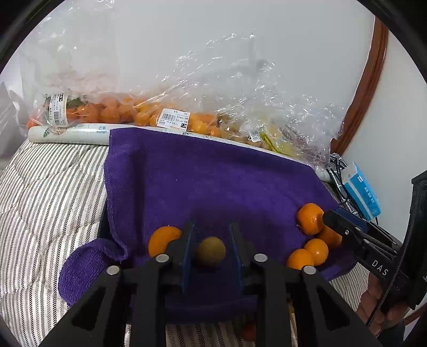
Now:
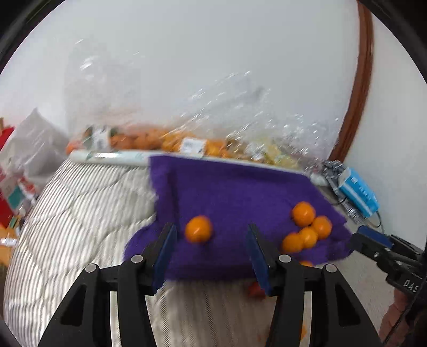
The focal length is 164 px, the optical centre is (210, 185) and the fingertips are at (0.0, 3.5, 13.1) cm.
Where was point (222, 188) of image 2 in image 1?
[208, 177]
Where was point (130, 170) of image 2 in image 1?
[90, 150]
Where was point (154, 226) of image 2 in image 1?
[99, 242]
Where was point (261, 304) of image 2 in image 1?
out of view
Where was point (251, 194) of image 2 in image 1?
[245, 187]
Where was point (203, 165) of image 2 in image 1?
[184, 143]
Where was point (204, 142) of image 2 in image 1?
[189, 115]
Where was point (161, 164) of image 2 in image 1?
[125, 140]
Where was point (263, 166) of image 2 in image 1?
[262, 150]
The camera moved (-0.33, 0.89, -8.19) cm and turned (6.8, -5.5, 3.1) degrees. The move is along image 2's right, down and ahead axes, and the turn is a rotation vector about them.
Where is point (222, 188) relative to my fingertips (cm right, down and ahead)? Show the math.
In image 1: (208, 177)
Lens distortion: small
With the camera's turn undone = (208, 177) rotated by (-6.8, 5.5, -3.1) degrees = (224, 196)
Shift in y = 196 - 188 = 8 px, too small to triangulate
Depth by eye ~ 30.1 cm
Right of the camera = (x - centre x) * depth / focal length = (222 - 210) * 30.1 / 164 = 2.2 cm
Down from the camera = (y - centre y) * depth / focal length = (188 - 185) * 30.1 / 164 = 0.6 cm
Offset = (right, down, depth) - fingertips = (2.2, 0.6, 30.1) - (0.0, 3.5, 13.1) = (2.2, -2.9, 17.0) cm
If I closed now, would that point be between the fingertips? no
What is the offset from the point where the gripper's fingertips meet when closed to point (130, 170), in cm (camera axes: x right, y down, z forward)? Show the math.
In image 1: (90, 150)
Lens distortion: too large to triangulate
Depth by eye ~ 30.1 cm
Right of the camera ~ -16.1 cm
Down from the camera ~ -3.0 cm
Offset = (right, down, depth) - fingertips = (-16.1, -3.0, 30.1) - (0.0, 3.5, 13.1) = (-16.1, -6.5, 17.0) cm
If I closed now, would that point be between the fingertips? no
